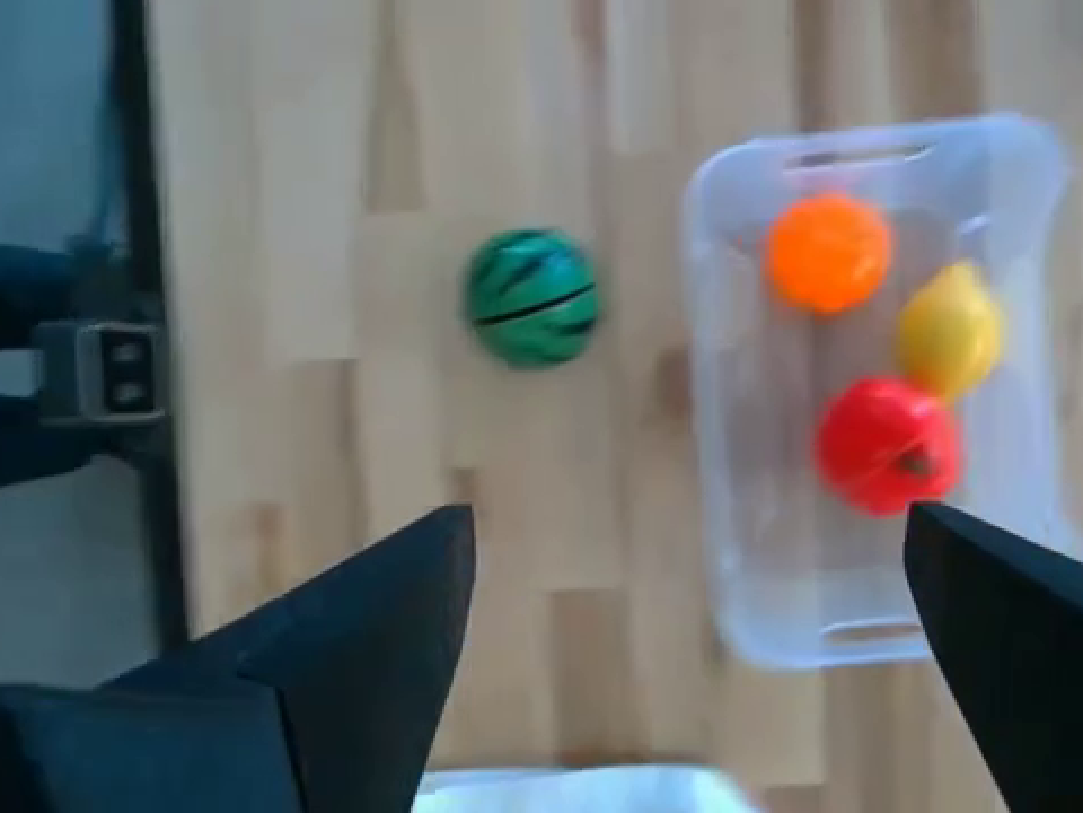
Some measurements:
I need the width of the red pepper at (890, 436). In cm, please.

6 cm.

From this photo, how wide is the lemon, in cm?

5 cm.

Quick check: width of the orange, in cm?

5 cm.

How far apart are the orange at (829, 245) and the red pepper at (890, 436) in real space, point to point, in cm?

9 cm.

